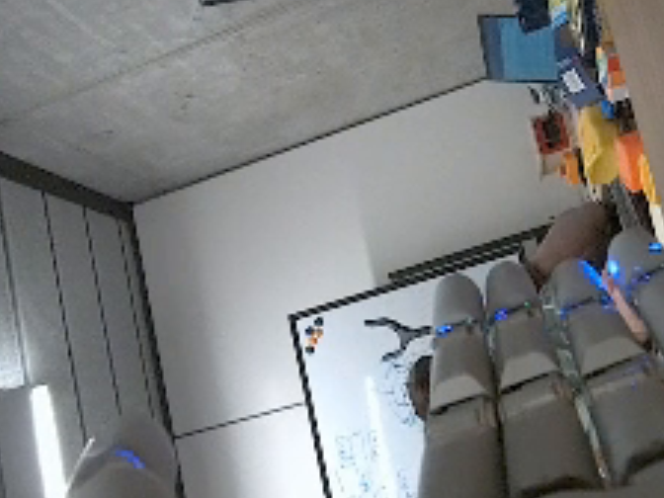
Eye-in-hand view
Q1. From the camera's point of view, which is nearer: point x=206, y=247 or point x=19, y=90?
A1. Point x=19, y=90

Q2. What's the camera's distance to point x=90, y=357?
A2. 2.32 m

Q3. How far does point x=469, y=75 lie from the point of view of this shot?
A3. 2.41 m

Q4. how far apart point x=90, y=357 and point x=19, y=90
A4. 0.83 m

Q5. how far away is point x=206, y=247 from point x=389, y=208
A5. 0.74 m

